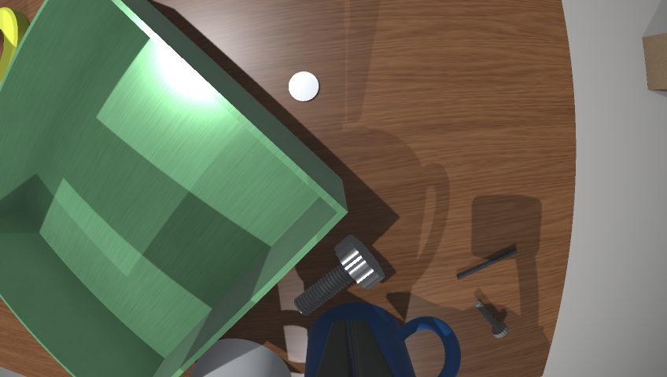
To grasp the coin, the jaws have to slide left.
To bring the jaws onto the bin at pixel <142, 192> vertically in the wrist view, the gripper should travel five centimetres up.
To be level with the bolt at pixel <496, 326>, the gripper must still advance seven centimetres.
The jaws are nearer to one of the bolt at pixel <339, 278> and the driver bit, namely the bolt.
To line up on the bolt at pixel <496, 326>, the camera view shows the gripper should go down.
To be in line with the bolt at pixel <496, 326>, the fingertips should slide thirteen centimetres to the right.
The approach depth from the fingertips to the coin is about nine centimetres.
